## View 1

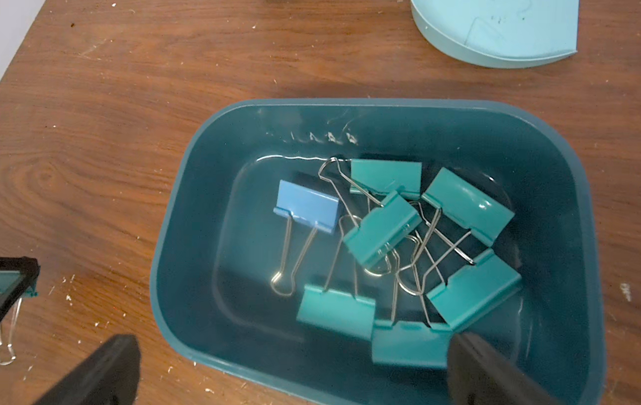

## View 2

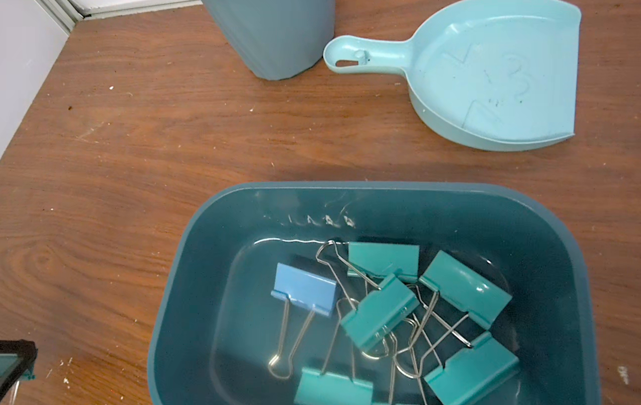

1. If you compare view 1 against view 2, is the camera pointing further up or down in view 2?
Up.
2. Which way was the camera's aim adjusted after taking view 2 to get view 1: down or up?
Down.
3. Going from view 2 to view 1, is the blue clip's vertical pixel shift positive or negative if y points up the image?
Positive.
